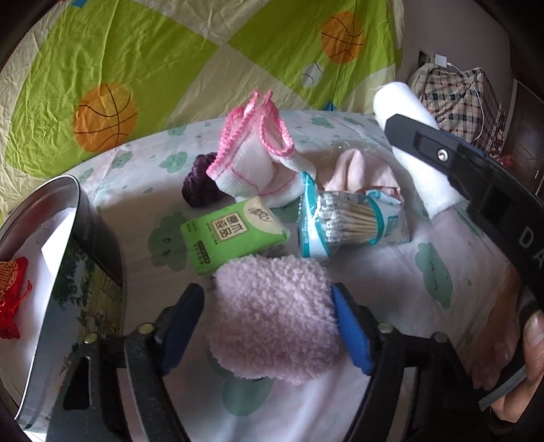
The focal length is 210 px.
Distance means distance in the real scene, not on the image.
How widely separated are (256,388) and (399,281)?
13.2 centimetres

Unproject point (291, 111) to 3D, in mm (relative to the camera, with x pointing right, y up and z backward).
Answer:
(58, 277, -417)

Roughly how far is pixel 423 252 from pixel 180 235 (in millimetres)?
230

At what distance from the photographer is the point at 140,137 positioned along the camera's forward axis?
13.49 inches

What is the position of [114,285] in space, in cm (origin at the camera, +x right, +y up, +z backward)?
(-11.1, -3.9, -11.8)

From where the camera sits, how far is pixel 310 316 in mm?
98

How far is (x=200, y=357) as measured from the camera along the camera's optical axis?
10.7 cm

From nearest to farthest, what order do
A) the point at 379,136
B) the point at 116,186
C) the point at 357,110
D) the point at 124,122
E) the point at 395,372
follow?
the point at 395,372, the point at 116,186, the point at 124,122, the point at 379,136, the point at 357,110

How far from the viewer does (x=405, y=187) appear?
0.230 m

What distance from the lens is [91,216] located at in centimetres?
11.9

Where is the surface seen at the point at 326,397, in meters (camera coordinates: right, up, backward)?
(0.035, -0.096, -0.089)

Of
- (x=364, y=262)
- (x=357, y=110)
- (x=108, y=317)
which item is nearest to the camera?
(x=108, y=317)

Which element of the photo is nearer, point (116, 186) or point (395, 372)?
point (395, 372)

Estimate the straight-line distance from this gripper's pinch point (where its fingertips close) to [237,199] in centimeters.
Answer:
8.3

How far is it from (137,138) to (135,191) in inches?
8.30

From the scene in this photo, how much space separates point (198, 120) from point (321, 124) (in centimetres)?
25.9

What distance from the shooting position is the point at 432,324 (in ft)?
0.364

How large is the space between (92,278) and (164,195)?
14.1 centimetres

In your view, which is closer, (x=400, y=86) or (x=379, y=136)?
(x=400, y=86)

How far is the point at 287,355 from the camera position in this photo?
0.278 ft

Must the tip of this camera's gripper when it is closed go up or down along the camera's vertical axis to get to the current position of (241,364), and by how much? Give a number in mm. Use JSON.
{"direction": "down", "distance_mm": 26}

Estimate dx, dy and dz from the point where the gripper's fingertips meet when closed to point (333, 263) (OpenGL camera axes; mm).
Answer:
(53, 11, -23)

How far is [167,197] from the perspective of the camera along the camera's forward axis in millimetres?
212

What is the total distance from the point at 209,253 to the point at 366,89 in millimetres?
598

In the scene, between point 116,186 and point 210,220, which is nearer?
point 210,220

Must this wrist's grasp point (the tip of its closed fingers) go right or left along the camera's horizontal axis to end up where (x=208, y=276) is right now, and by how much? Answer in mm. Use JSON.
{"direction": "left", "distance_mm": 35}

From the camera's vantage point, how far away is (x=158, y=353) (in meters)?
0.061
